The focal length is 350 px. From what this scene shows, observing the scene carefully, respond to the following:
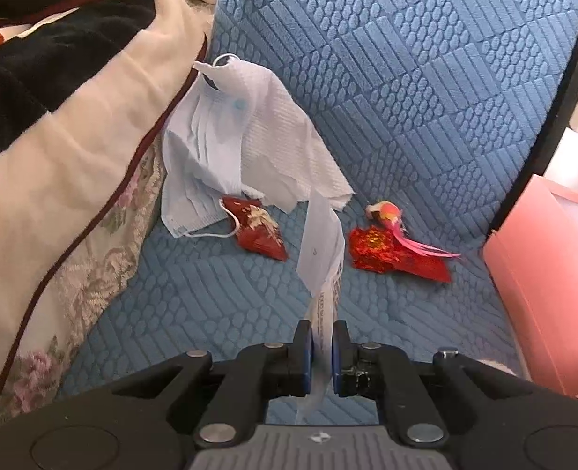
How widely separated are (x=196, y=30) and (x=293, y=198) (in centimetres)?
20.1

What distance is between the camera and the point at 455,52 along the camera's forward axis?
27.9 cm

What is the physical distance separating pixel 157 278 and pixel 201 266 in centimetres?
3.9

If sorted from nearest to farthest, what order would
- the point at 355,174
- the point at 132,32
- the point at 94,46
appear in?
the point at 94,46 < the point at 132,32 < the point at 355,174

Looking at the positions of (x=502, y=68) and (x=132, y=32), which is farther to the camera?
(x=502, y=68)

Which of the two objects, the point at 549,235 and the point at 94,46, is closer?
the point at 94,46

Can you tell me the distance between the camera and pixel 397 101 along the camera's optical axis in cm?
32.5

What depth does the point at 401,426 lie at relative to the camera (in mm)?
59

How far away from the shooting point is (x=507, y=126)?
0.997 ft

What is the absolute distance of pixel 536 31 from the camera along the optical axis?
240 millimetres

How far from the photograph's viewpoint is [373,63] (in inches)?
11.97

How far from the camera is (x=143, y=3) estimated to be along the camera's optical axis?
262 millimetres

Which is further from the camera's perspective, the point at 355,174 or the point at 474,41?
the point at 355,174

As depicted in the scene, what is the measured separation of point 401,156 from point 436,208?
2.91 inches

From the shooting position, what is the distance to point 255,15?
28.5 centimetres

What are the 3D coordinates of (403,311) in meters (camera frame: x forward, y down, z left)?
(0.293, 0.067, -0.099)

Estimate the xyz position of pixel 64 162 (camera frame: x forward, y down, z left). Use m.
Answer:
(0.168, -0.041, 0.128)

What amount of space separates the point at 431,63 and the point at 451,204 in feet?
0.528

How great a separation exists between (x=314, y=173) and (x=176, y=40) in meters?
0.197

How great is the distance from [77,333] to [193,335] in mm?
87

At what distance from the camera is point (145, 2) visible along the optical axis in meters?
0.264

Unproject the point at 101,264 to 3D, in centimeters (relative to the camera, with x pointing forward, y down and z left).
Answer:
(23.9, 2.1, 14.2)

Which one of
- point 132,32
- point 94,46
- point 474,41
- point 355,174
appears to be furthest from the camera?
point 355,174
